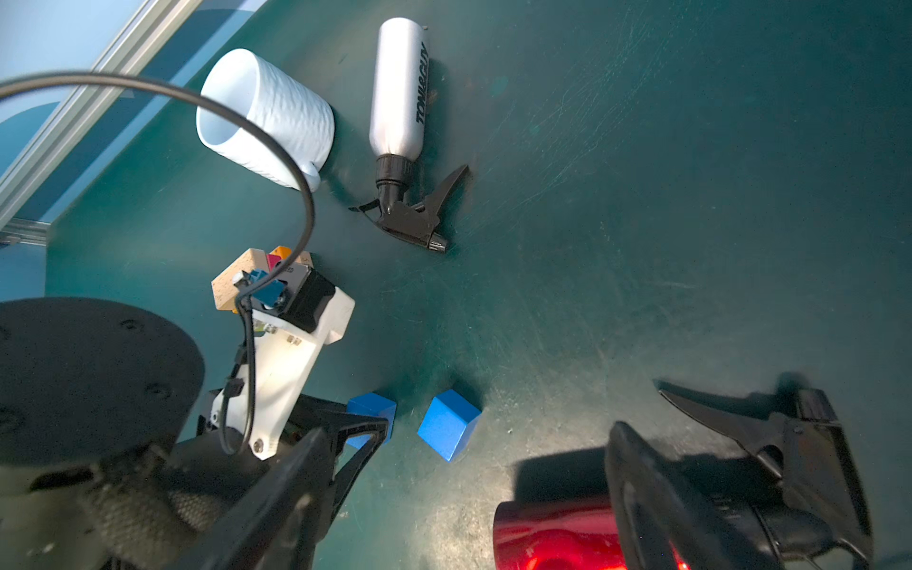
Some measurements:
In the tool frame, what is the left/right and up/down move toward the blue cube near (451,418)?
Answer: Left by 0.003 m / down by 0.103 m
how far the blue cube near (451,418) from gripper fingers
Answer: Approx. 0.137 m
